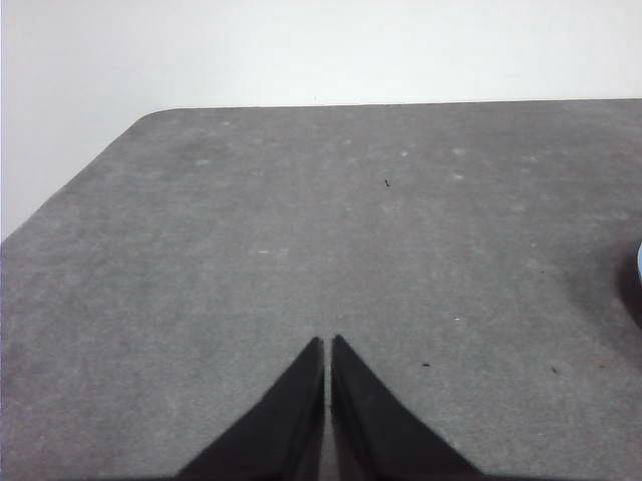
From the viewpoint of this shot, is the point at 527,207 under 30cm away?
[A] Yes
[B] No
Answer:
B
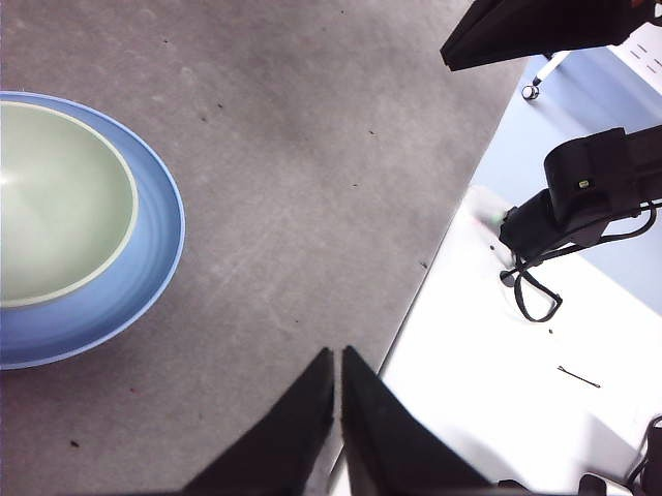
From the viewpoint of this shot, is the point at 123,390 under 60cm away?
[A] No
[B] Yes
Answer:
B
